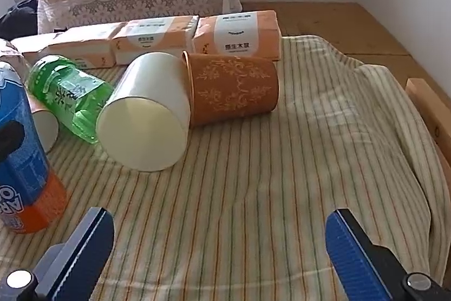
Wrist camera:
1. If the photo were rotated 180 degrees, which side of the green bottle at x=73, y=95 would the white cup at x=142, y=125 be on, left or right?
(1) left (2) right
(1) left
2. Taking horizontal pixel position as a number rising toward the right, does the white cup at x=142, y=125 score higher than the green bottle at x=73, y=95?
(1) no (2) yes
(2) yes
